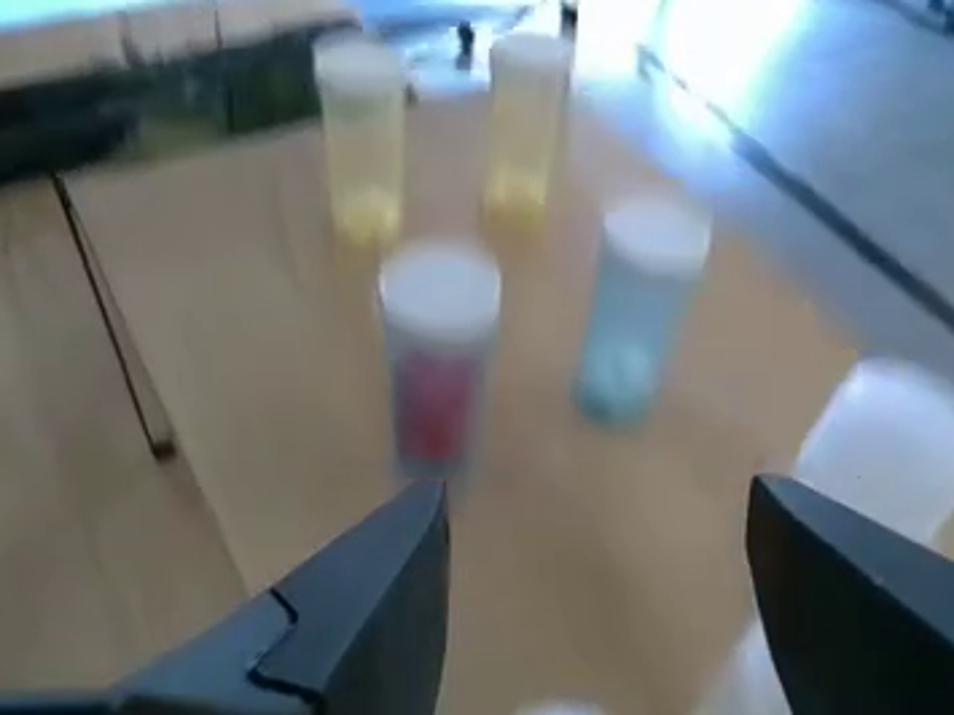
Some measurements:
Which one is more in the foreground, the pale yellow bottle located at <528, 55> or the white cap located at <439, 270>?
white cap
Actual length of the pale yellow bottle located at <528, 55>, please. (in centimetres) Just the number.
6
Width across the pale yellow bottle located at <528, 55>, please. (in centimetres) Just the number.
2
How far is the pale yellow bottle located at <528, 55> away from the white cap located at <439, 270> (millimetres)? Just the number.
99
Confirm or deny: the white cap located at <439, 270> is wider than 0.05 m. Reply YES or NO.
NO
